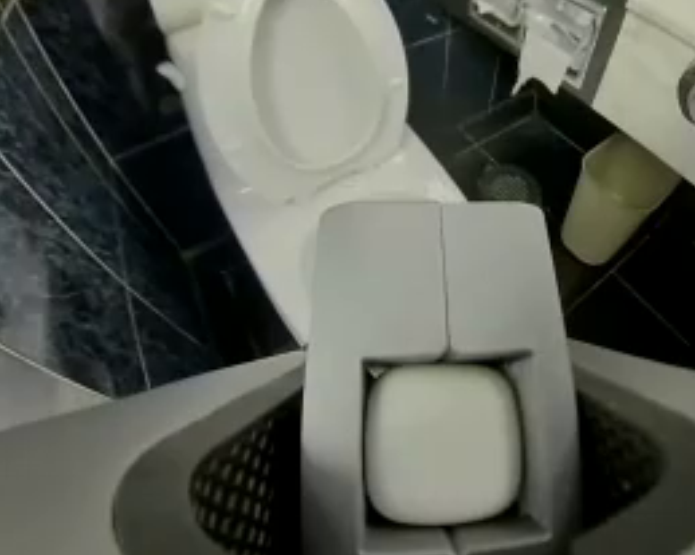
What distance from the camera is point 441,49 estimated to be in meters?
0.982

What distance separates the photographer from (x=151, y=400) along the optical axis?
0.087 meters

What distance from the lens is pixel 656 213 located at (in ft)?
3.433

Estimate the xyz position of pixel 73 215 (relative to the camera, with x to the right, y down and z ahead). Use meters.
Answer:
(-0.417, -0.068, 0.576)

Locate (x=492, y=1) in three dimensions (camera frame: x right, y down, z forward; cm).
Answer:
(26.9, -51.2, 60.5)

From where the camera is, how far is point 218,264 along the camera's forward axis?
1210mm

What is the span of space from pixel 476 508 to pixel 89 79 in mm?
887

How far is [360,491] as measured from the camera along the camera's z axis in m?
0.088

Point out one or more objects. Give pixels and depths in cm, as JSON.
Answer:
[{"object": "toilet brush", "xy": [444, 449], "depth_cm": 9.0}]

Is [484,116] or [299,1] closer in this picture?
[299,1]

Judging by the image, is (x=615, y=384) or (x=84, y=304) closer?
(x=615, y=384)

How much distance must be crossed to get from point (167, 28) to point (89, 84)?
0.713 ft

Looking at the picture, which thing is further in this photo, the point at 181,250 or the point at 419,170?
the point at 181,250

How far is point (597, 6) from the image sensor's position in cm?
43.1

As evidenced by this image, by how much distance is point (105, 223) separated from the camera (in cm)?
69.6

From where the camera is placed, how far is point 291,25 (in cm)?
55.1

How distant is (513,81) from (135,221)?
1.270 metres

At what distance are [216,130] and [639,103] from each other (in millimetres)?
667
